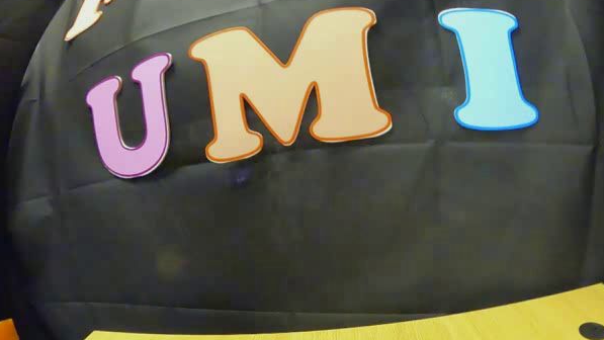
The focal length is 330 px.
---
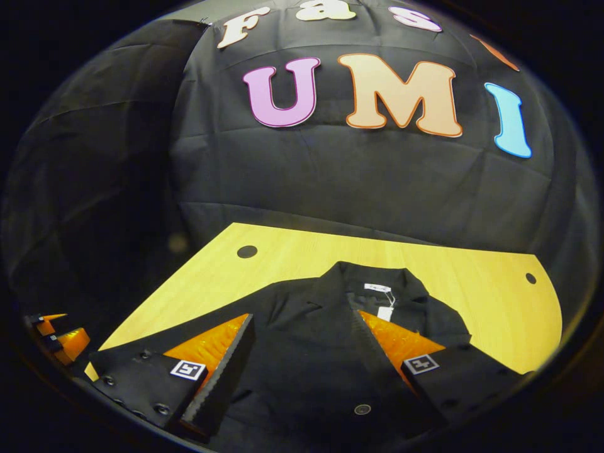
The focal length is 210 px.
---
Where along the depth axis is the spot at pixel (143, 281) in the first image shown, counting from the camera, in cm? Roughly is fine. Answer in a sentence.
The camera's distance to the spot at pixel (143, 281) in the first image shown comes out to 73cm.
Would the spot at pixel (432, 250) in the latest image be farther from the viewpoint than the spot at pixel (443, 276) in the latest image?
Yes
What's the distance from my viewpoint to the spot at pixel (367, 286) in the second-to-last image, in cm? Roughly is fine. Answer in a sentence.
The distance between the lens and the spot at pixel (367, 286) in the second-to-last image is 61cm.
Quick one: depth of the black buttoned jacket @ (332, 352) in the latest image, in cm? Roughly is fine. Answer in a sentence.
The black buttoned jacket @ (332, 352) in the latest image sits 25cm from the camera.
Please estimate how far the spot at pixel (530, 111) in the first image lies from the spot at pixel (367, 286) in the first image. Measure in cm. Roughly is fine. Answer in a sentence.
Taking depth into account, the spot at pixel (530, 111) in the first image and the spot at pixel (367, 286) in the first image are 51cm apart.
